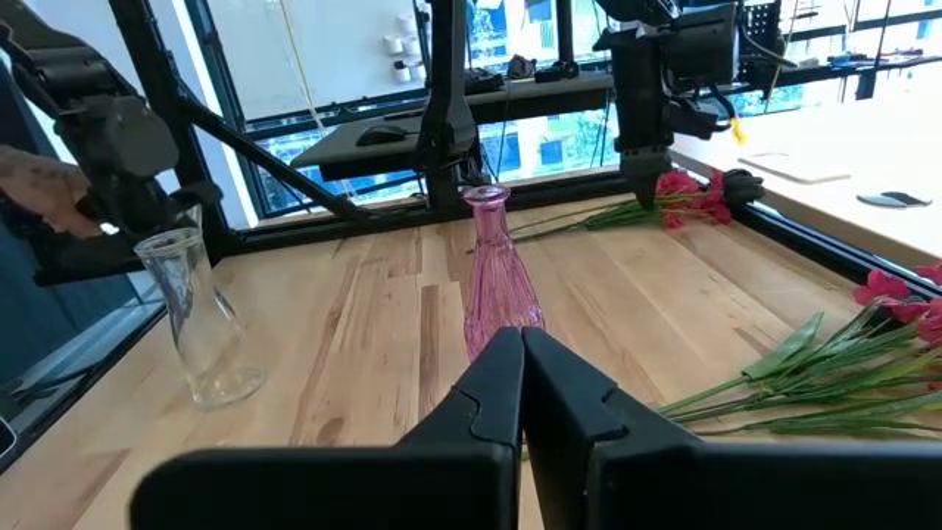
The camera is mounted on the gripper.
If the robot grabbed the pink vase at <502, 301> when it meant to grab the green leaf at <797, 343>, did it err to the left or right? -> Left.
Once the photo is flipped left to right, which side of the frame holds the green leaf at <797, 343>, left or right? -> Left.
